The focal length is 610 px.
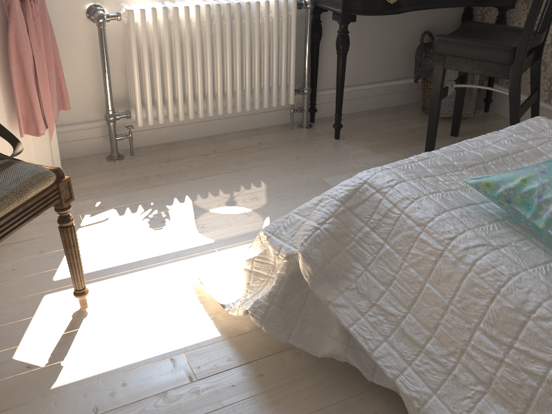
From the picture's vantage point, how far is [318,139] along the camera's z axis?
306 centimetres

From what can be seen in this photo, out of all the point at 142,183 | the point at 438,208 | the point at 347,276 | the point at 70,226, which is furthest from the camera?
the point at 142,183

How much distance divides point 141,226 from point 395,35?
6.11ft

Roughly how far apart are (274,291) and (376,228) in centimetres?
31

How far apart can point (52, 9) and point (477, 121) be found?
2.21 meters

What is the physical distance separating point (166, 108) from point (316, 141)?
2.47 feet

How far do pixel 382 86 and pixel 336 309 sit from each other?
87.7 inches

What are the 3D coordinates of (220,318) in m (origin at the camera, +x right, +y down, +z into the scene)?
(-0.16, 0.32, 1.83)

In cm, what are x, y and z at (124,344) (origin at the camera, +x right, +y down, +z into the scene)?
(-41, 37, 173)

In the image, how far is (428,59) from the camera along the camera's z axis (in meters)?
3.16

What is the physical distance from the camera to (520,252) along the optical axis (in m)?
1.22

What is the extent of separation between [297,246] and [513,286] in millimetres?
552

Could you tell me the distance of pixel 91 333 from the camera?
1.77m

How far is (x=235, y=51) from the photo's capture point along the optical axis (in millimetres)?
2813

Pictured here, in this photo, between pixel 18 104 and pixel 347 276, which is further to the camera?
pixel 18 104

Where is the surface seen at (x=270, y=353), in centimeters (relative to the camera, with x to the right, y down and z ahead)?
(-2, 40, 170)

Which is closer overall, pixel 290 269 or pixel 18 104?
pixel 290 269

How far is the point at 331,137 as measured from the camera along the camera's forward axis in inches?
121

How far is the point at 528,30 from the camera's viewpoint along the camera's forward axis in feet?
7.71

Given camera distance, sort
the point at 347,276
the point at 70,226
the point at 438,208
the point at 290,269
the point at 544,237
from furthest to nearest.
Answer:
the point at 70,226
the point at 290,269
the point at 347,276
the point at 438,208
the point at 544,237

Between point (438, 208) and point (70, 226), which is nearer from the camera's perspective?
point (438, 208)

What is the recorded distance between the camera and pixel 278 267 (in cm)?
172

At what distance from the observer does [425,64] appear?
3.17 meters
